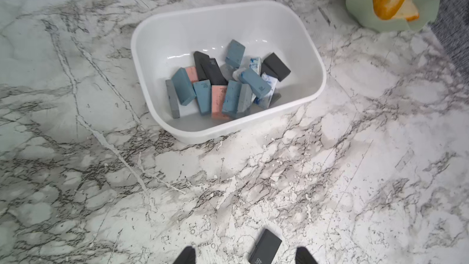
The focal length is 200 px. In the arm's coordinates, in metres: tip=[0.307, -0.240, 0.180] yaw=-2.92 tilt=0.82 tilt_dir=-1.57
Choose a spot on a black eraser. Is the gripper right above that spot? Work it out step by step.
Black eraser: pixel (265, 251)
Going straight down, the gripper lands at: (211, 231)
Offset right in the picture ≈ 0.068 m
Offset up in the picture ≈ -0.022 m
Picture right, in the arm's axes = (cos(yaw), sin(yaw)) = (cos(-2.92), sin(-2.92)) = (-0.976, -0.220)
Picture up, in the arm's axes = (-sin(yaw), cos(yaw)) = (0.220, -0.976)
Move = offset right × picture right + offset up × picture up = 0.068 × (-0.976, -0.220) + (-0.022) × (0.220, -0.976) = (-0.071, 0.007) m
Target = tip + move = (0.307, -0.240) + (-0.071, 0.007) = (0.236, -0.233) m
Distance to move = √((-0.071)² + 0.007²) = 0.071 m
Lined up (within 0.02 m)? 0.071 ≥ 0.02, so no
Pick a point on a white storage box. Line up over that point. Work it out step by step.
White storage box: pixel (212, 27)
Going straight down, the gripper lands at: (211, 231)
Offset right in the picture ≈ -0.015 m
Offset up in the picture ≈ 0.263 m
Picture right, in the arm's axes = (cos(yaw), sin(yaw)) = (cos(-2.92), sin(-2.92)) = (-0.976, -0.220)
Picture up, in the arm's axes = (-sin(yaw), cos(yaw)) = (0.220, -0.976)
Move = offset right × picture right + offset up × picture up = -0.015 × (-0.976, -0.220) + 0.263 × (0.220, -0.976) = (0.072, -0.253) m
Target = tip + move = (0.307, -0.240) + (0.072, -0.253) = (0.379, -0.493) m
Distance to move = √(0.072² + (-0.253)²) = 0.263 m
Lined up to begin with (within 0.02 m)? 0.263 ≥ 0.02, so no
